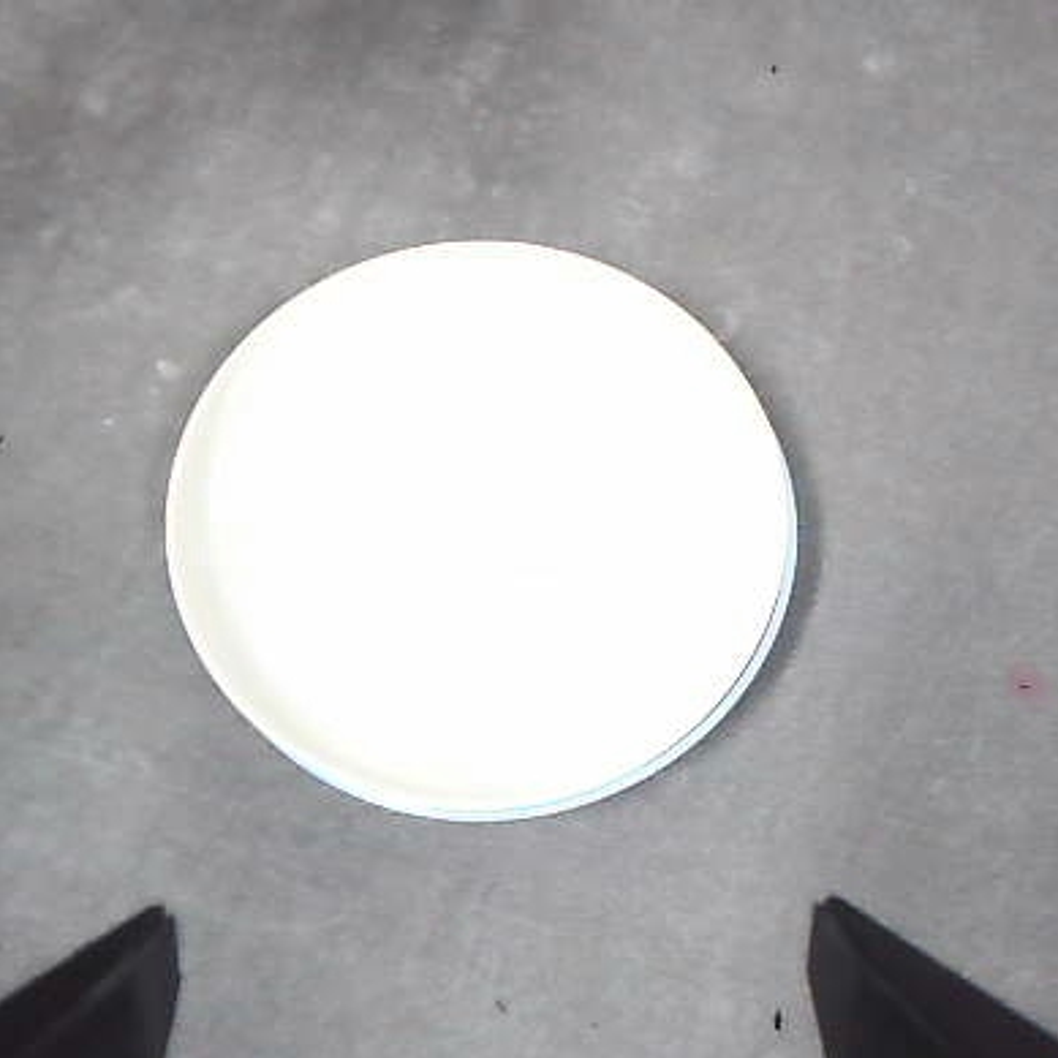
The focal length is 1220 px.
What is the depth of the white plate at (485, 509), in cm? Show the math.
Actual size: about 20.5 cm
Edge pixels: (206, 667), (751, 395)
Apparent size = sqrt((751 - 206)^2 + (667 - 395)^2) = 609 px
Distance from the camera = focal length * actual size / apparent size = 1220 * 20.5 / 609 = 41.1 cm
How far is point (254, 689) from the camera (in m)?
0.397
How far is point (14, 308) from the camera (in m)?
0.487
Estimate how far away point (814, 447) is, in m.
0.431
